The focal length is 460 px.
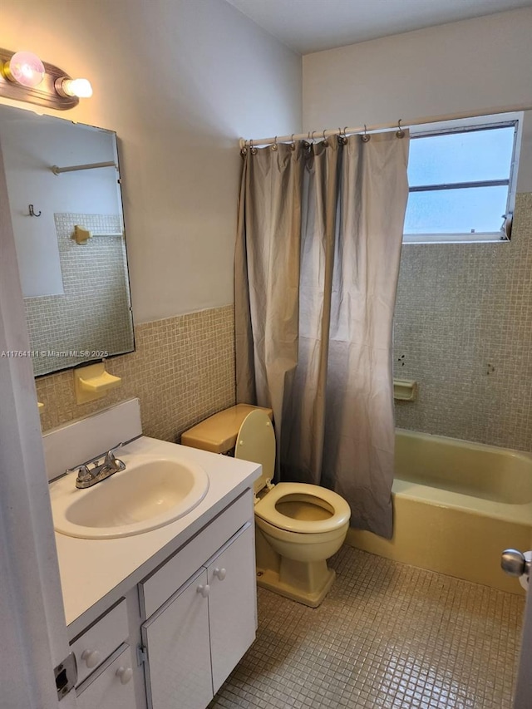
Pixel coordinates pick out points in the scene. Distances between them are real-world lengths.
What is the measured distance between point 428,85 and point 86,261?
2054 millimetres

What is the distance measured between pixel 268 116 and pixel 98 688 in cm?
249

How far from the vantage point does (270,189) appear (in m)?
2.23

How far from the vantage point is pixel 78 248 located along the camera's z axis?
1536 mm

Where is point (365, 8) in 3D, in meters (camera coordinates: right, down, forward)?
(0.46, -1.62, 2.17)

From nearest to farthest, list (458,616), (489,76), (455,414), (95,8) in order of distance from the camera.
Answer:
(95,8), (458,616), (489,76), (455,414)

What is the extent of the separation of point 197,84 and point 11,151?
0.96 meters

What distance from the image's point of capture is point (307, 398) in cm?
237

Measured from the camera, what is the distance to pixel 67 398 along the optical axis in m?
1.54

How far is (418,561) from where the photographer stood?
228 cm

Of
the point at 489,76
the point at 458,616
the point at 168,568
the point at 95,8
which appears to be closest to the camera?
the point at 168,568

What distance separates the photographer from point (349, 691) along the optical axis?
65.2 inches

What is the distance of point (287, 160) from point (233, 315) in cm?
78

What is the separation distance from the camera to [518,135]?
2396 millimetres

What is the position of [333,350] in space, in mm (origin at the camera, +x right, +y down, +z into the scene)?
(336, -21, 2303)

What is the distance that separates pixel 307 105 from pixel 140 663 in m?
2.85

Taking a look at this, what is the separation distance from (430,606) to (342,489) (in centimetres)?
64

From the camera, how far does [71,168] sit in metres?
1.48

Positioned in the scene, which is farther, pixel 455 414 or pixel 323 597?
pixel 455 414

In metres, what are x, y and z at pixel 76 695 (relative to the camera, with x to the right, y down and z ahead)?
(-0.41, 0.74, 1.00)

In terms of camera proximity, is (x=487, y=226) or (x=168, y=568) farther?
(x=487, y=226)

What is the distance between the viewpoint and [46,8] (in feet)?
4.41
